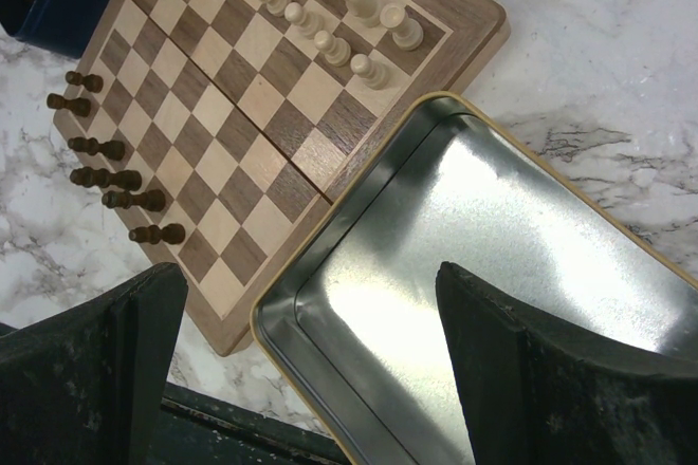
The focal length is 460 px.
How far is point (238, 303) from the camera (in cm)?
32.3
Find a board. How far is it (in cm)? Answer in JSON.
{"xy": [251, 126], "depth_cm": 31.7}
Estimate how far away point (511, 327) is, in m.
0.089
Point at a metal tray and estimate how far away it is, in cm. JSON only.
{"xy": [457, 200], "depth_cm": 27.2}
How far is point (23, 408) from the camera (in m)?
0.071
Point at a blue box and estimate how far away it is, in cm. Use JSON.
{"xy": [52, 23], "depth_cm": 40.5}
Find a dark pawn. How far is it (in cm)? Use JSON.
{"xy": [151, 235], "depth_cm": 32.6}
